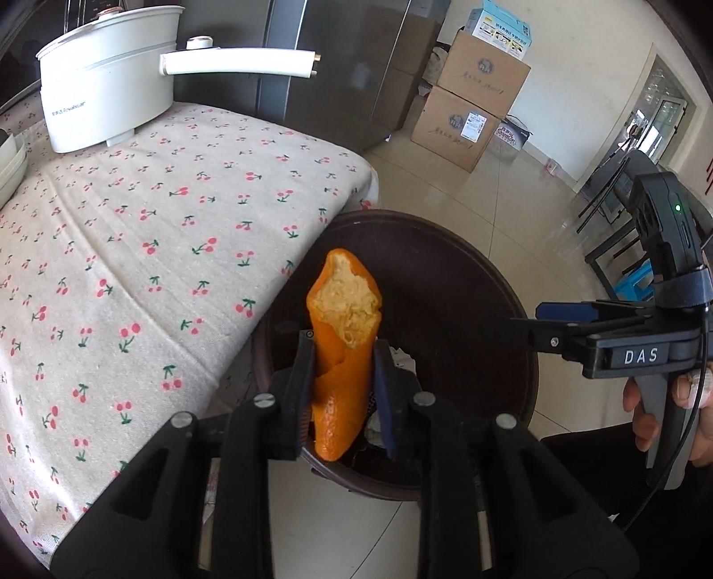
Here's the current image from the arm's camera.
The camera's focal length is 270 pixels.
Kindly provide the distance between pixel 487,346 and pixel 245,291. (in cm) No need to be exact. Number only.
27
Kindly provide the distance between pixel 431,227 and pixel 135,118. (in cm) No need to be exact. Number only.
39
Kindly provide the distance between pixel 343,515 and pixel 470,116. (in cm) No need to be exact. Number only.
132
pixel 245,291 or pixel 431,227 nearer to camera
pixel 245,291
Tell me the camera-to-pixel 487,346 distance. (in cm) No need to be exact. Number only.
28
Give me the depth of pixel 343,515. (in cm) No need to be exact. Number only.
31
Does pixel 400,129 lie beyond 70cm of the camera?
Yes
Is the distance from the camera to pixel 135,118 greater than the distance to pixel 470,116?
No
